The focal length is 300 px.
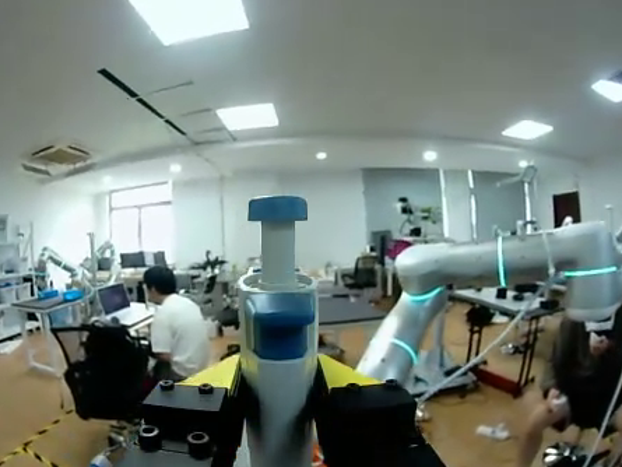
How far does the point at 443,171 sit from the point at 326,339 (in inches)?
175.67

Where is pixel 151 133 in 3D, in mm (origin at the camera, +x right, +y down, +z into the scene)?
(-1886, -1241, 3073)

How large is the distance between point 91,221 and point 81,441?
16.915 ft

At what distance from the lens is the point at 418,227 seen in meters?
2.348

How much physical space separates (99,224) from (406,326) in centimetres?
649.0

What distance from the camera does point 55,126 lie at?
2106mm

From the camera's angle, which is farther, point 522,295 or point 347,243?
point 347,243

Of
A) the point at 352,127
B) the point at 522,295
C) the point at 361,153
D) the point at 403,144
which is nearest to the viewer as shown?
the point at 522,295

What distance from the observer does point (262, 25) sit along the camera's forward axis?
1567 mm

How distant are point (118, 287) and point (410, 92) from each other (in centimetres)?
317.6

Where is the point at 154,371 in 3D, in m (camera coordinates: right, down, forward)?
(-0.842, 0.757, 1.335)

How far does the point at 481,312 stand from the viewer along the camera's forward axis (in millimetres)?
3618

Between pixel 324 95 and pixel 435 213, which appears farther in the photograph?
pixel 324 95

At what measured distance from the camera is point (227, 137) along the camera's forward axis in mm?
3655

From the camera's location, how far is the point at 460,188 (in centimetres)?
561.7

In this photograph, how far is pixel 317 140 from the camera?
3805 mm

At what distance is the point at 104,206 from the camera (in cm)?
519.9

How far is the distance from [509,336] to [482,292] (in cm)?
125.2

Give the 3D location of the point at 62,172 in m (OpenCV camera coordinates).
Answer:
(-3.998, -1.069, 3.509)

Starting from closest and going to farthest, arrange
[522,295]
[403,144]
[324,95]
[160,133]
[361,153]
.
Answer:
[522,295]
[324,95]
[160,133]
[403,144]
[361,153]

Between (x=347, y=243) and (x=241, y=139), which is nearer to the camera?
(x=241, y=139)

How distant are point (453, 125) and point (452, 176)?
8.147ft

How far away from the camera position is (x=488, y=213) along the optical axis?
5.535m
